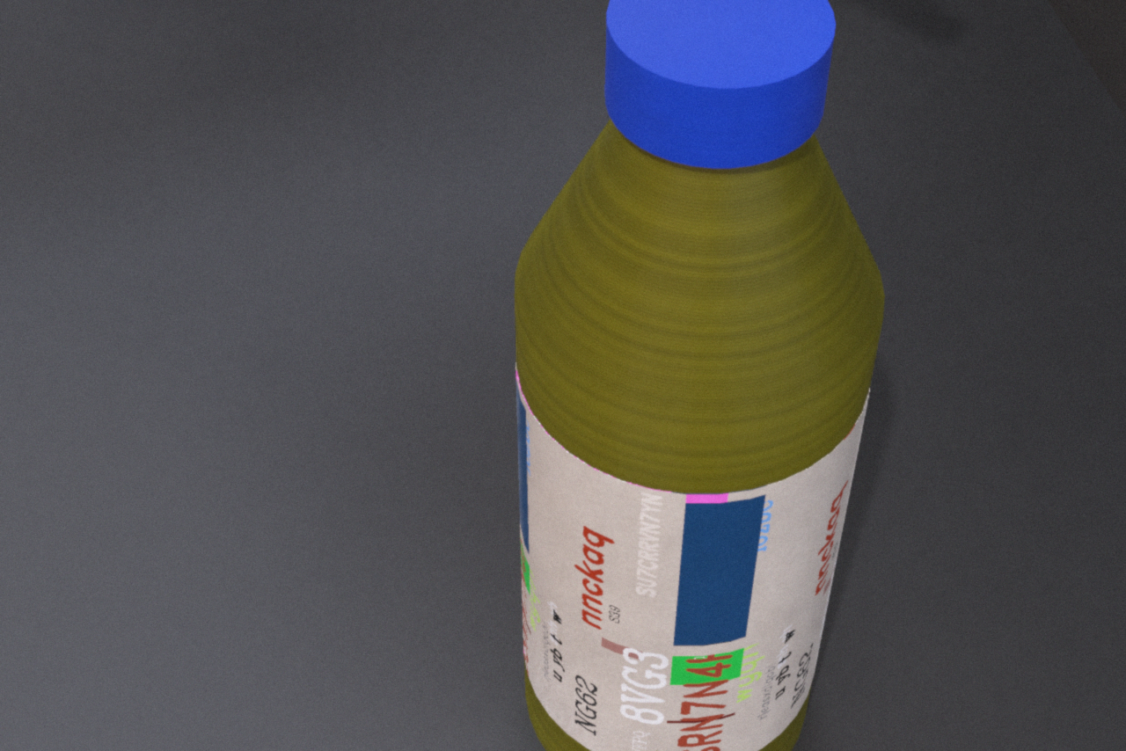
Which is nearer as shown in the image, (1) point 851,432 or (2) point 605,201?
(2) point 605,201

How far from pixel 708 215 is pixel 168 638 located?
0.567 feet

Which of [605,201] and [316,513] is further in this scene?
[316,513]

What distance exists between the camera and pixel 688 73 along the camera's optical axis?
0.706 ft

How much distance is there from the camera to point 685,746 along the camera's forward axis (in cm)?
30.3

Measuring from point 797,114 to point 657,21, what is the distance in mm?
22

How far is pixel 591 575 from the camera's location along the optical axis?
0.274 metres

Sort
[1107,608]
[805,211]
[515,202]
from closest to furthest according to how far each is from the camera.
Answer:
[805,211] < [1107,608] < [515,202]

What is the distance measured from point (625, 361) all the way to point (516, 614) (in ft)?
0.410

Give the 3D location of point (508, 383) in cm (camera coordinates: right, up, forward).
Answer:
(-1.3, -0.2, 39.6)

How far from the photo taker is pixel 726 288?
9.15 inches

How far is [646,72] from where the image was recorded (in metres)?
0.216

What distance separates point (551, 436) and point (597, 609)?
37 millimetres

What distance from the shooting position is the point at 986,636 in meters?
0.348

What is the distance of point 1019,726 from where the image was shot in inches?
13.14

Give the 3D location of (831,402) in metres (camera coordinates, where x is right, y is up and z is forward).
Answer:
(0.039, -0.004, 0.247)

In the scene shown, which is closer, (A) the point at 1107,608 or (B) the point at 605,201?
(B) the point at 605,201

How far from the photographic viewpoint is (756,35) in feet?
0.724

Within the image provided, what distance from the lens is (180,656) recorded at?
0.345 m

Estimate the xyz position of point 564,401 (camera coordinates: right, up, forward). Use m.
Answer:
(0.000, -0.004, 0.250)

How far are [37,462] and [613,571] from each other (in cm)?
16.7

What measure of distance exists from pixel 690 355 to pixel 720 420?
0.011m

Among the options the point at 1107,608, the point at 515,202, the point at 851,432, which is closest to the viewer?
the point at 851,432
